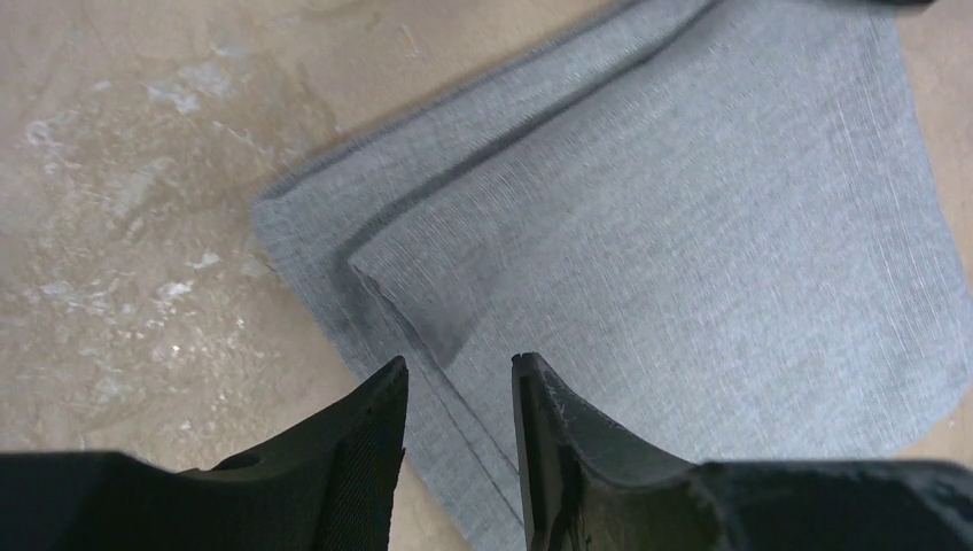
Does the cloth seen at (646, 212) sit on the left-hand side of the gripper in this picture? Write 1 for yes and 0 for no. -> 0
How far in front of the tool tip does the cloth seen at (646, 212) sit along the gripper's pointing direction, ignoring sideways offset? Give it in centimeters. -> about 7.2 cm
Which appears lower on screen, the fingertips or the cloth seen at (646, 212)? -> the fingertips
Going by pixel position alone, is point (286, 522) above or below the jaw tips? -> below
